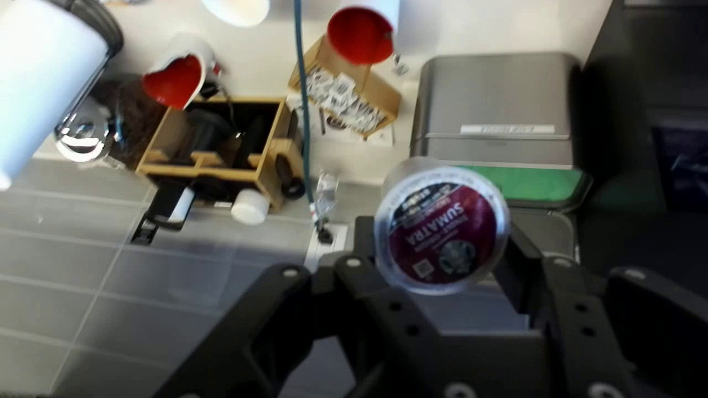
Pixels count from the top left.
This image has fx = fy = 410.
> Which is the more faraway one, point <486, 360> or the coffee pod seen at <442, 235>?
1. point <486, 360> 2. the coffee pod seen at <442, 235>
2
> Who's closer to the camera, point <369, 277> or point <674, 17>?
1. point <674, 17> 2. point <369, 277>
2
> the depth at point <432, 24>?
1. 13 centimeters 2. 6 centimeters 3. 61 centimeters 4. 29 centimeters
3
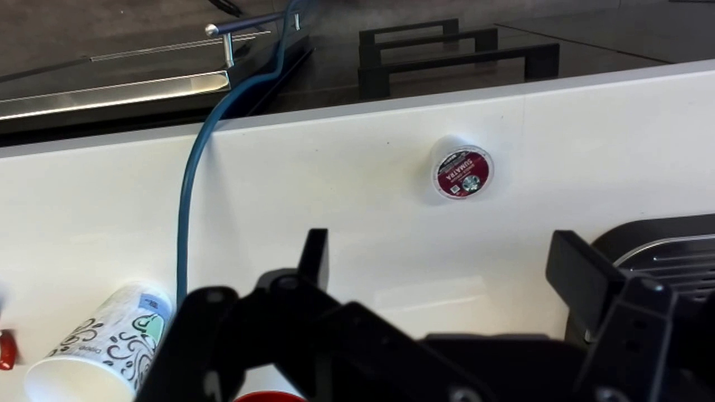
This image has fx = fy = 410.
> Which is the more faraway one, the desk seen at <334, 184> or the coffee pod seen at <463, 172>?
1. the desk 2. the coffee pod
1
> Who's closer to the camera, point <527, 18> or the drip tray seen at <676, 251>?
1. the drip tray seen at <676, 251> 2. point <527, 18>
1
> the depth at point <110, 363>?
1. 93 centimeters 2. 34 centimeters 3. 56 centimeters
2
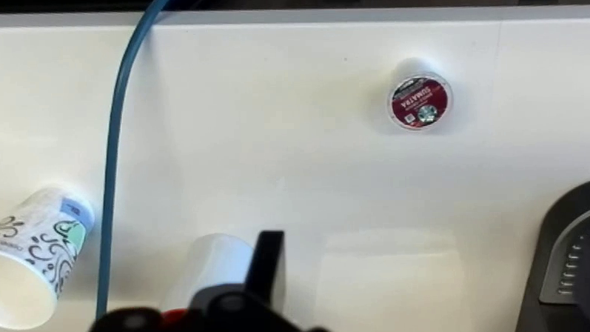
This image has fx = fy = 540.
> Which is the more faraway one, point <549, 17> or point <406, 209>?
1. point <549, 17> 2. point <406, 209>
2
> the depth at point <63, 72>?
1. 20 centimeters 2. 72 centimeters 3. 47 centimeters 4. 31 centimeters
3
